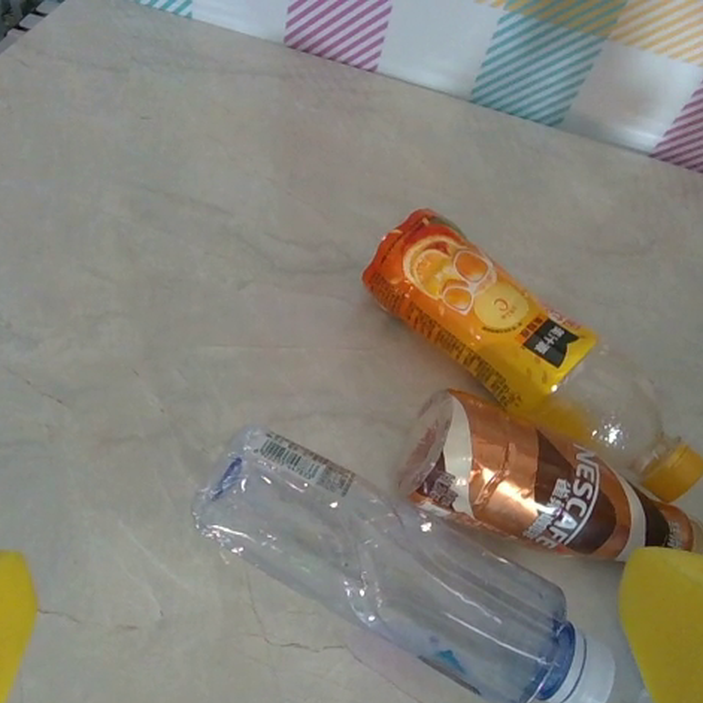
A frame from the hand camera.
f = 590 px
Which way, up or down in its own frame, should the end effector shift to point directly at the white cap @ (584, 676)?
To aim directly at the white cap @ (584, 676), the end effector must shift, in its own frame, down.
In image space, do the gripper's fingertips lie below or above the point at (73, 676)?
The gripper's fingertips appear above the point at (73, 676) in the frame.
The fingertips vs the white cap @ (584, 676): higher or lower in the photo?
In the photo, the fingertips appear higher than the white cap @ (584, 676).
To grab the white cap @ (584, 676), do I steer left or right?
From the hand's current position, the white cap @ (584, 676) is to the right.
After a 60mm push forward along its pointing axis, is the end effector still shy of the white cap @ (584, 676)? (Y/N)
Y
